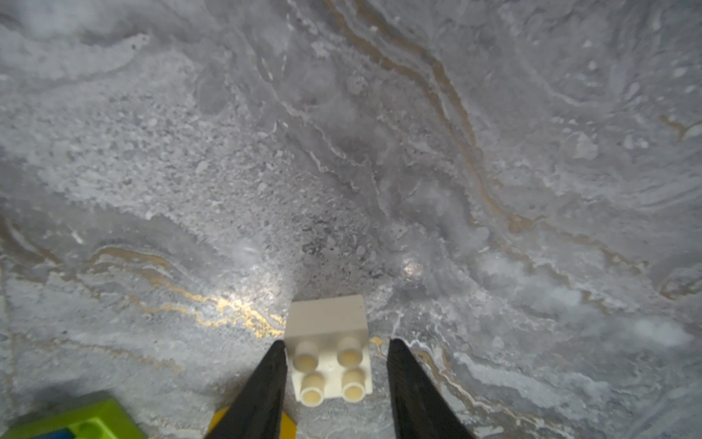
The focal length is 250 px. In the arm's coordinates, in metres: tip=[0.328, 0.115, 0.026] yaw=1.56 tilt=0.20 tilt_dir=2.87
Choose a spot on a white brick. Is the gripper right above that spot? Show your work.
White brick: pixel (328, 353)
Going straight down, the gripper lands at: (342, 355)
Offset right in the image: about -0.005 m
Offset up in the image: about 0.004 m
Image right, in the arm's axes = (cos(yaw), sin(yaw)) = (cos(1.56), sin(1.56)) = (0.011, 1.000)
Image up, in the arm's axes = (-sin(yaw), cos(yaw)) = (-1.000, 0.011)
Move = offset right * image right + offset up * image up = -0.005 * (0.011, 1.000) + 0.004 * (-1.000, 0.011) = (-0.004, -0.005) m
Goal = tip + move = (0.328, 0.115) + (-0.004, -0.005) = (0.324, 0.110) m
Distance to move = sqrt((-0.004)^2 + (-0.005)^2) = 0.006 m
Lined up (within 0.02 m)? 0.006 < 0.02, so yes
